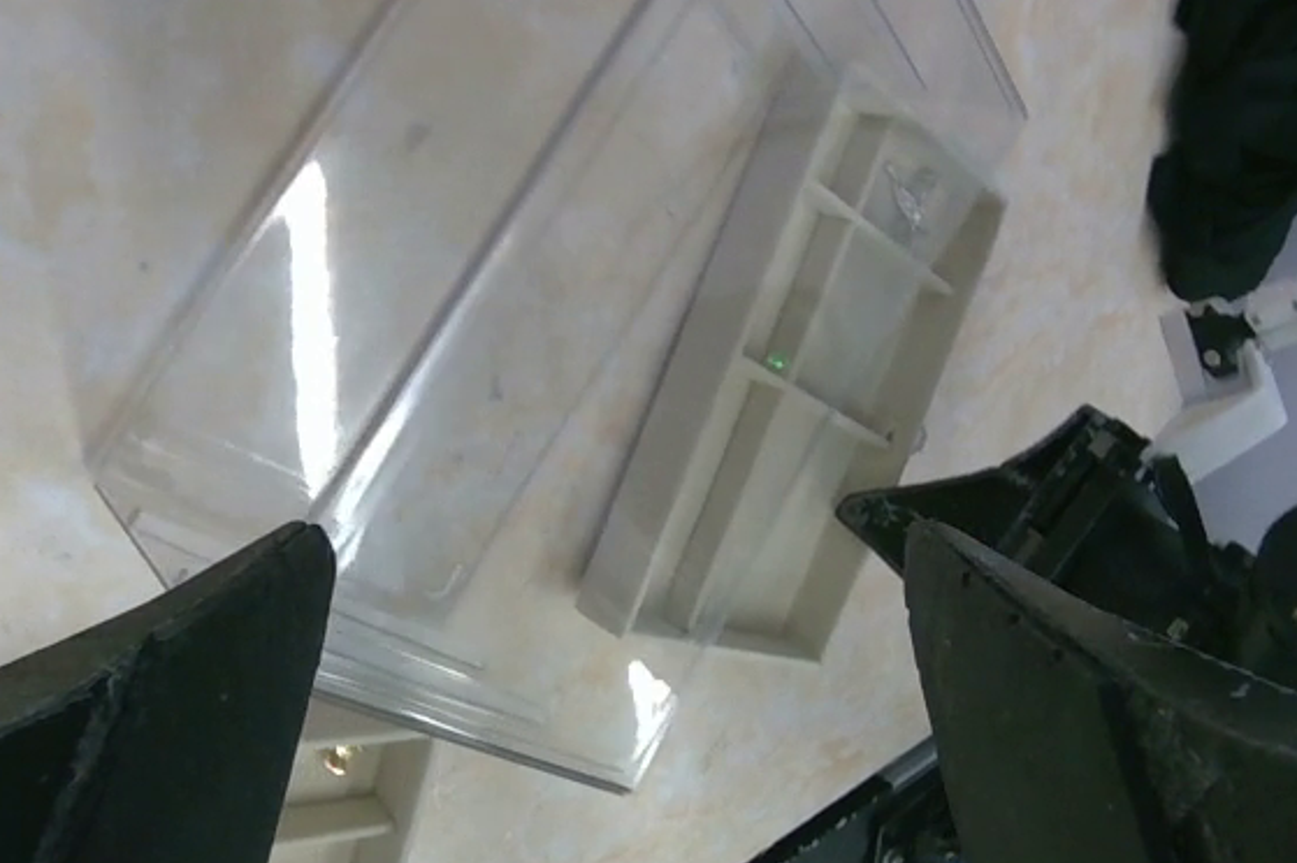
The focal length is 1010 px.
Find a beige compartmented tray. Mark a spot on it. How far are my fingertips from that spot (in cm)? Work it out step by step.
Where the fingertips would meet: at (612, 541), depth ≈ 14.9 cm
Beige compartmented tray: at (783, 423), depth ≈ 42.8 cm
Forward = object depth - fingertip depth = 42.8 - 14.9 = 27.9 cm
Right of the fingertips ≈ 7.3 cm
Down from the fingertips ≈ -1.4 cm
Straight-line distance = √(forward² + right² + down²) = √(27.9² + 7.3² + (-1.4)²) = 28.9 cm
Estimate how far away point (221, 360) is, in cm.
27.6
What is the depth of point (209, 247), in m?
0.264
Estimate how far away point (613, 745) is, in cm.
43.9
